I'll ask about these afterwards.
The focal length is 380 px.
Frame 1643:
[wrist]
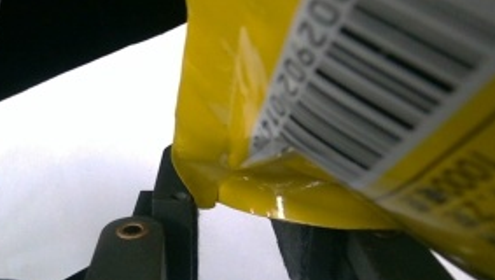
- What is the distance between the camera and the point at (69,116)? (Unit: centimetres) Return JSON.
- {"estimate_cm": 32.3}
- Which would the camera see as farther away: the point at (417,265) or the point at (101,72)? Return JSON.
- {"estimate": "point at (101,72)"}
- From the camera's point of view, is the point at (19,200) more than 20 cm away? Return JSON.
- {"estimate": true}
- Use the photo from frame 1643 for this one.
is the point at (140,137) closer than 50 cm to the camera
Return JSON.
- {"estimate": true}
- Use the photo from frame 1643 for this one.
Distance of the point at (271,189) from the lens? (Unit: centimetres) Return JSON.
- {"estimate_cm": 7.2}
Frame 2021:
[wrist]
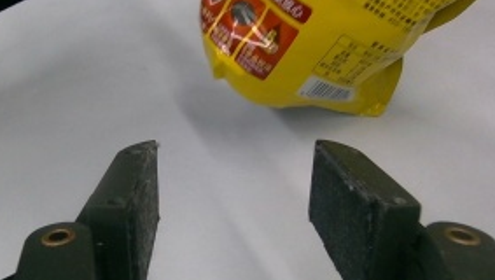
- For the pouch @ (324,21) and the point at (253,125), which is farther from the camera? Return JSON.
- {"estimate": "point at (253,125)"}
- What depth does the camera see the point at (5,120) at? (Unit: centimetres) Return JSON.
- {"estimate_cm": 24.8}
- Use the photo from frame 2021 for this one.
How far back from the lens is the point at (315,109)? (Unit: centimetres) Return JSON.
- {"estimate_cm": 21.6}
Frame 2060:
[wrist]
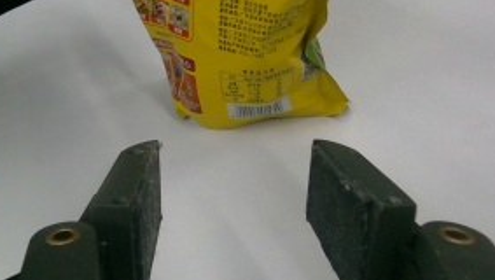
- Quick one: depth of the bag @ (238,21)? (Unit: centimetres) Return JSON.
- {"estimate_cm": 16.1}
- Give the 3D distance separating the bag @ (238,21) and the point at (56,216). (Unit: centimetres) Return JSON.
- {"estimate_cm": 14.2}
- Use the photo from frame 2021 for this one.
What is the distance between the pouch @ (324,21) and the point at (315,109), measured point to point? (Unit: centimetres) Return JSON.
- {"estimate_cm": 7.4}
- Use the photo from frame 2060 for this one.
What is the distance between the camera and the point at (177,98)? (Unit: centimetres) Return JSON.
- {"estimate_cm": 22.0}
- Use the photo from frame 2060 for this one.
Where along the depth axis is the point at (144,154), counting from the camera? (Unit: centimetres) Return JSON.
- {"estimate_cm": 9.4}
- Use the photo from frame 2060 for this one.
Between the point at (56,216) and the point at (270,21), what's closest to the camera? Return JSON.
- {"estimate": "point at (270,21)"}
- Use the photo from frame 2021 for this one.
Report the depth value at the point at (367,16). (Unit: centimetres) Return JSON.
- {"estimate_cm": 14.6}
